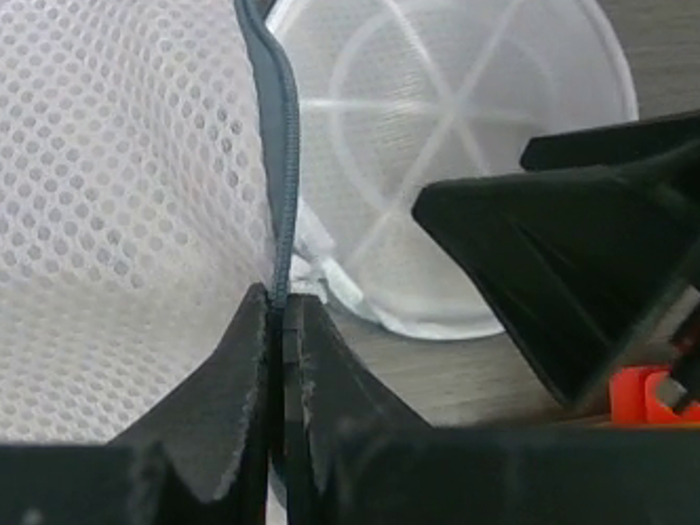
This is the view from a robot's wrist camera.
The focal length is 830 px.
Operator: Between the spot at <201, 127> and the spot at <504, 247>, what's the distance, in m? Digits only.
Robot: 0.103
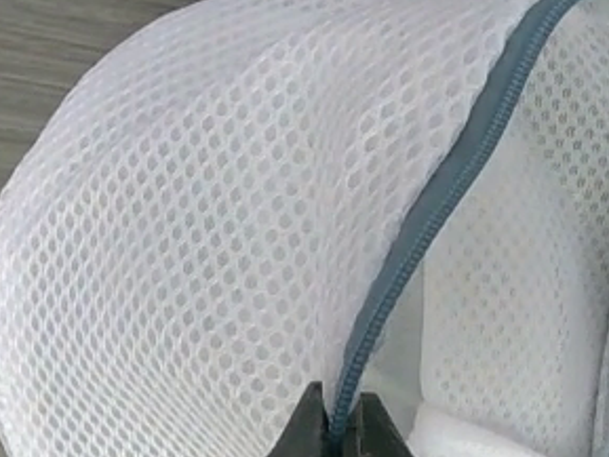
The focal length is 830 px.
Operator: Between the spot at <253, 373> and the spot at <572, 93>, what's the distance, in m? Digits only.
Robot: 0.105
